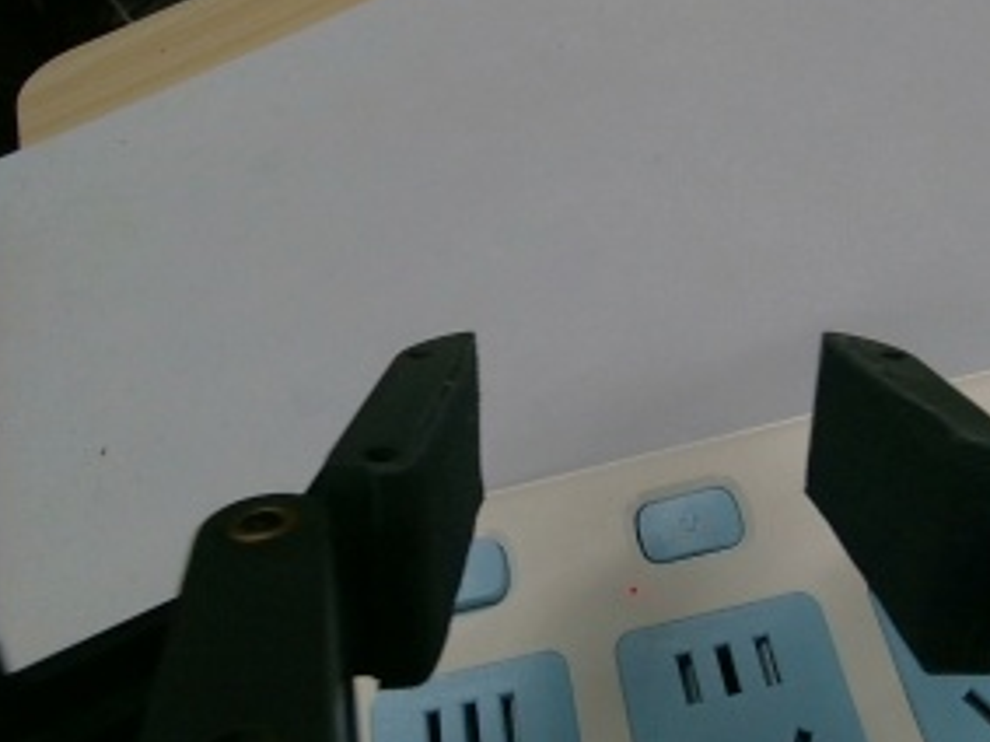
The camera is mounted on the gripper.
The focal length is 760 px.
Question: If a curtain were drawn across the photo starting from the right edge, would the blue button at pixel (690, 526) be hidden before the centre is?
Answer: yes

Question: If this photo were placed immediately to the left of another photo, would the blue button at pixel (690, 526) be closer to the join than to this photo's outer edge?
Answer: yes

